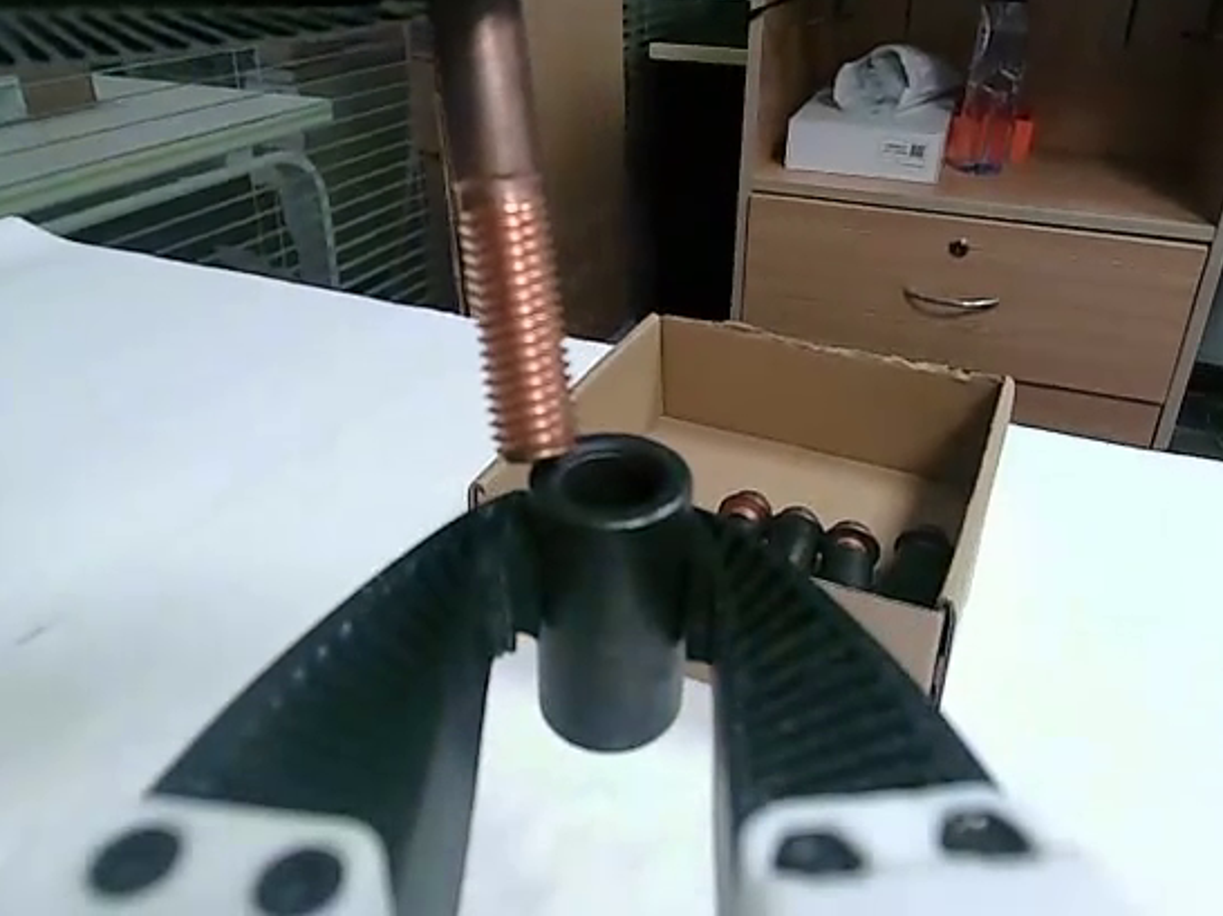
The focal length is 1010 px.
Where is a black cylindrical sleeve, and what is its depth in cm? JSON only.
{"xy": [612, 630], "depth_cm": 12.8}
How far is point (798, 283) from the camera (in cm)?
125.1
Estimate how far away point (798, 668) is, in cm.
10.0
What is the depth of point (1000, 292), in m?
1.164
